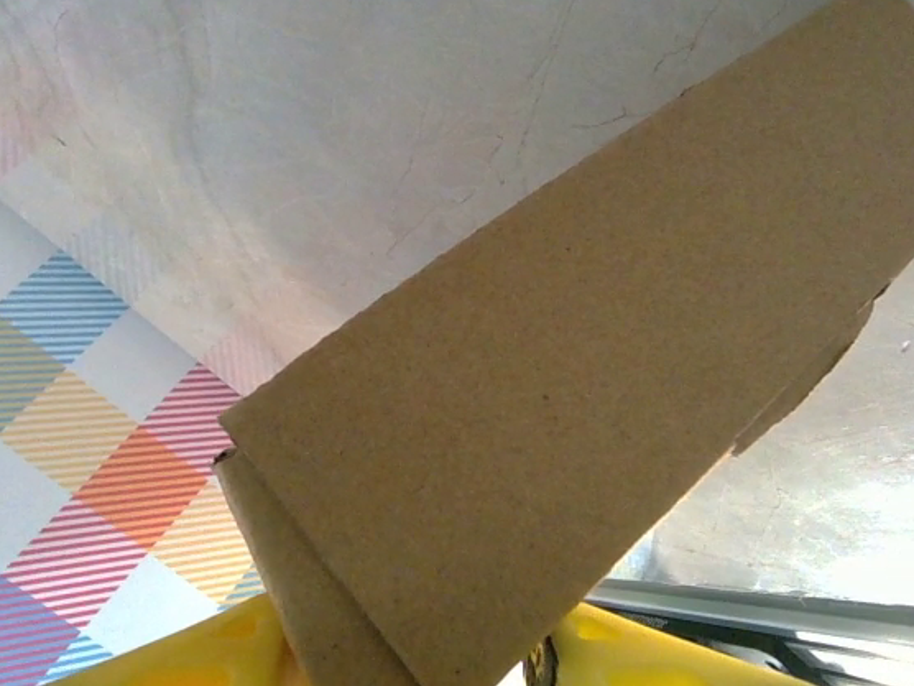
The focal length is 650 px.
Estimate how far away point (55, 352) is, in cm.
62.3
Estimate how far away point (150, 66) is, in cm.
27.1
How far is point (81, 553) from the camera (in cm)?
59.8
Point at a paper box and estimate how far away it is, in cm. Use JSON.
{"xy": [581, 400], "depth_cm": 8.6}
